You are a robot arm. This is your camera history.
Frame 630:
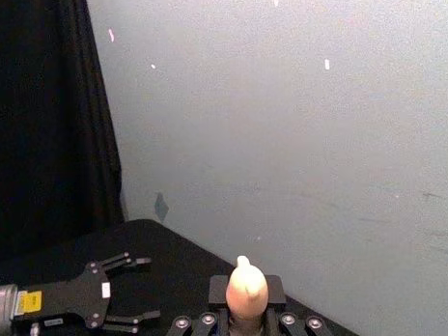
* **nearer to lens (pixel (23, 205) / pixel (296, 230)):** pixel (296, 230)
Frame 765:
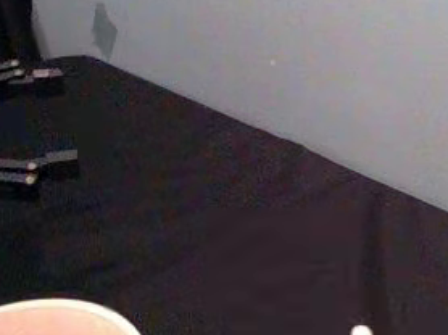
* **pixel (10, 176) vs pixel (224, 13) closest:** pixel (10, 176)
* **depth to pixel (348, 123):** 0.549 m
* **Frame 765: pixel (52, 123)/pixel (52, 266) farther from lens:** pixel (52, 123)
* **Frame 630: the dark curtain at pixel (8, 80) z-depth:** 0.890 m
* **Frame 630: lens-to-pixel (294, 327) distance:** 0.131 m
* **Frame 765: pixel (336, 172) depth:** 0.551 m
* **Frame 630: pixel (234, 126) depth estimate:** 0.624 m
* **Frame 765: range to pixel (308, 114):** 0.591 m
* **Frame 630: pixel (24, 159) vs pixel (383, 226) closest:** pixel (383, 226)
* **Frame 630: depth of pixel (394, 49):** 0.393 m
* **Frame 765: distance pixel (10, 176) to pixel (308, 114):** 0.296 m
